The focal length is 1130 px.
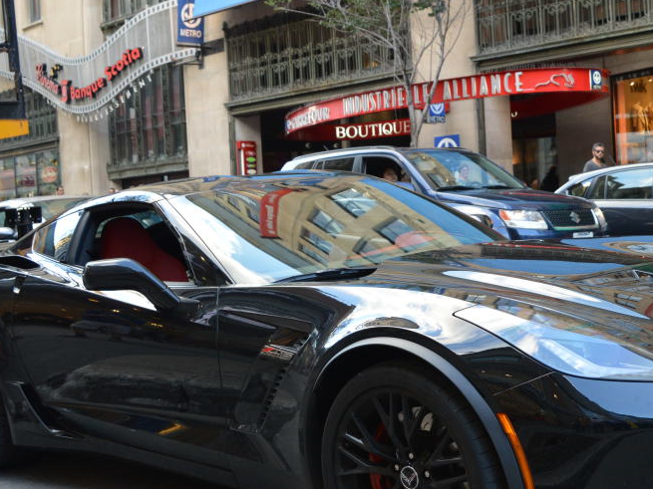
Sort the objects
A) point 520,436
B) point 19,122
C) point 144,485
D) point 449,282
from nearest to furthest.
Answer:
point 520,436
point 449,282
point 144,485
point 19,122

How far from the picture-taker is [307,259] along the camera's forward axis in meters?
4.38

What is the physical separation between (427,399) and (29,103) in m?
37.8

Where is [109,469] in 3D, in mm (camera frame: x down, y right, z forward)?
(1128, -1081, 5774)

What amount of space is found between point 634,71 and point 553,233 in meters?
9.88

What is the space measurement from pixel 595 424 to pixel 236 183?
2457mm

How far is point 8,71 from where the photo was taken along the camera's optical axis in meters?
9.96

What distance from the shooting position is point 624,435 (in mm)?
3115

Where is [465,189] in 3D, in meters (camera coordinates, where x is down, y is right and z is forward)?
(-0.64, 1.60, 13.05)

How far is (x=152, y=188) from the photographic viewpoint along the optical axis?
521 centimetres

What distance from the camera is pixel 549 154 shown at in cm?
2419

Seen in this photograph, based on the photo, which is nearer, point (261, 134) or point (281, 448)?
point (281, 448)

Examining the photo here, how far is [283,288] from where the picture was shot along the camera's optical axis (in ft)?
13.4

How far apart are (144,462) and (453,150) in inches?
382

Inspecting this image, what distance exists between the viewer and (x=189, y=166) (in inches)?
1238

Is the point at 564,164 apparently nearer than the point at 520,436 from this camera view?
No

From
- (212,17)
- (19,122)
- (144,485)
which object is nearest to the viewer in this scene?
(144,485)

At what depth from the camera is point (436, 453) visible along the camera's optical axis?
11.3ft

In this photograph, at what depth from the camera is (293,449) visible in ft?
12.7

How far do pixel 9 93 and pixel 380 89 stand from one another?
522 inches

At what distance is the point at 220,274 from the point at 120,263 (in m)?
0.37

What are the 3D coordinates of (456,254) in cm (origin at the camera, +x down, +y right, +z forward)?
(4, 51, 446)

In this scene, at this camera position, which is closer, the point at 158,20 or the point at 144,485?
the point at 144,485
